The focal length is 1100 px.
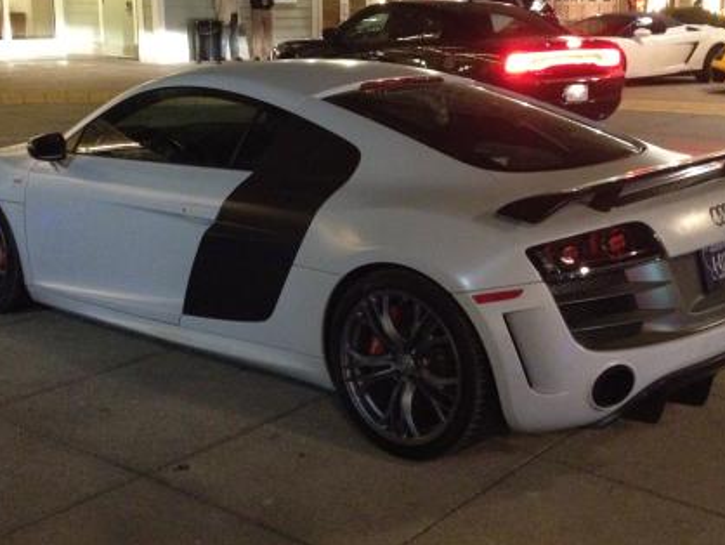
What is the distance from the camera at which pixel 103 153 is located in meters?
5.30

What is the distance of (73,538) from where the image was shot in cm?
357

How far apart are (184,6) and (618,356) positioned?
19599 millimetres

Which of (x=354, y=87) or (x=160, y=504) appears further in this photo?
(x=354, y=87)

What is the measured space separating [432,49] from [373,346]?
7556mm

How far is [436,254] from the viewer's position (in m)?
3.80

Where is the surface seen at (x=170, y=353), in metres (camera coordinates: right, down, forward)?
(-0.92, 0.39, 5.30)

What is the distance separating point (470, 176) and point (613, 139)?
3.40 feet

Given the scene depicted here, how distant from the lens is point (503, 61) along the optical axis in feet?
34.9

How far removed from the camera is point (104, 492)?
389 cm

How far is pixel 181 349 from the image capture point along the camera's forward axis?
532cm

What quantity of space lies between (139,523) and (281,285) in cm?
111

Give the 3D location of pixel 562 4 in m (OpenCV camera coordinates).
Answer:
(6.16, -8.24, 33.31)

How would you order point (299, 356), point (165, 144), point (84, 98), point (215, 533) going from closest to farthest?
point (215, 533)
point (299, 356)
point (165, 144)
point (84, 98)

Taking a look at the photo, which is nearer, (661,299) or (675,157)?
(661,299)

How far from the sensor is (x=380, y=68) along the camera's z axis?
5.11m

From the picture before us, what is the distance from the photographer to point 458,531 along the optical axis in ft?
11.7

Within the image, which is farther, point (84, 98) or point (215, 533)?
point (84, 98)

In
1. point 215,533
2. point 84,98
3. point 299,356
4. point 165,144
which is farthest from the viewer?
point 84,98

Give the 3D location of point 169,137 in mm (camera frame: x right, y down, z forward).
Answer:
(-918, -639, 5229)

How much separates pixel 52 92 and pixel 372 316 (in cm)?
1367

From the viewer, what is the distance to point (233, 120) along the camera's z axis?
5016 millimetres

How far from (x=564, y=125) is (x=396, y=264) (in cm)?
145
